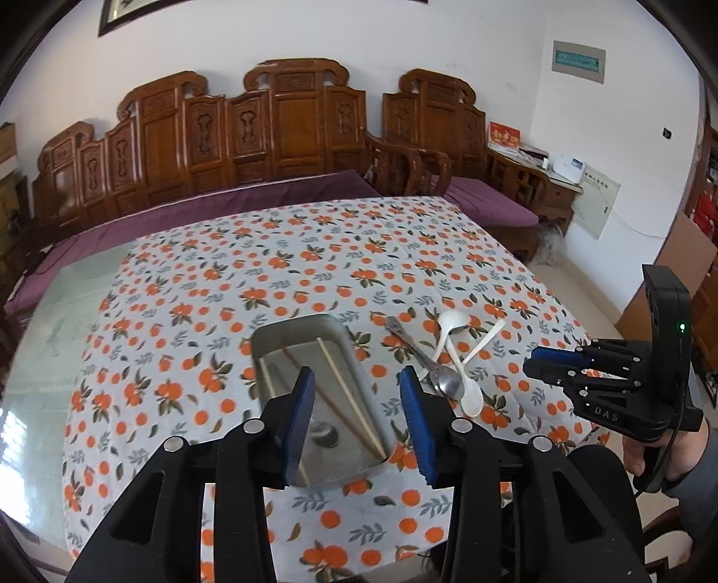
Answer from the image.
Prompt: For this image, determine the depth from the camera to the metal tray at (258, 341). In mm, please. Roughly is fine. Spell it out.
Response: Three hundred forty-two millimetres

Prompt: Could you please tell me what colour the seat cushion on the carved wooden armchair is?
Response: Purple

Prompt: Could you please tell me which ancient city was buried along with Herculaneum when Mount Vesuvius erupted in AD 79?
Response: The city of Pompeii was buried in that eruption.

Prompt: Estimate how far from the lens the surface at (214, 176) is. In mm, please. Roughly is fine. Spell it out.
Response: One thousand one hundred three millimetres

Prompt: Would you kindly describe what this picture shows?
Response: A table with a floral cloth holds a grey tray with sticks in it and some spoons beside it, with black gripper jaws in the foreground, a hand holding another gripper on the right, and carved wooden seating behind.

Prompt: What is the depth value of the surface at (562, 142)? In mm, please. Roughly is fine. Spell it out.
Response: One thousand two hundred eighty-one millimetres

